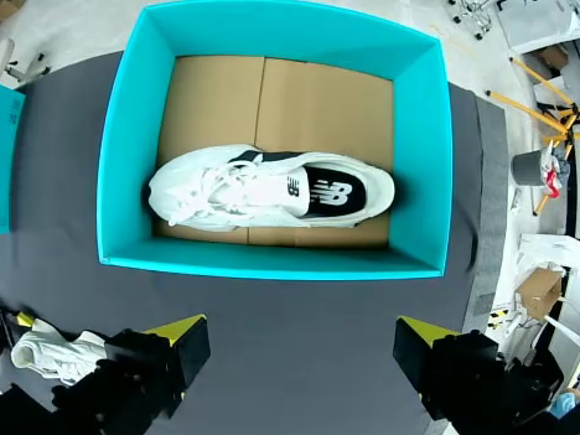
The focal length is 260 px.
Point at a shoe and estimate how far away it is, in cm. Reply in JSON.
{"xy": [222, 187], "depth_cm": 26.6}
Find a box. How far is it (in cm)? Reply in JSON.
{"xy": [293, 31], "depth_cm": 26.3}
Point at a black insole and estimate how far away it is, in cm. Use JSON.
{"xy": [337, 193], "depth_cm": 31.9}
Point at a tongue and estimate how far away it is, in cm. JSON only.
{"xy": [268, 190], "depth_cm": 26.5}
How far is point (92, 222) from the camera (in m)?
0.317
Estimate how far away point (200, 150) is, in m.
0.295
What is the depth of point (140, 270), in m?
0.339
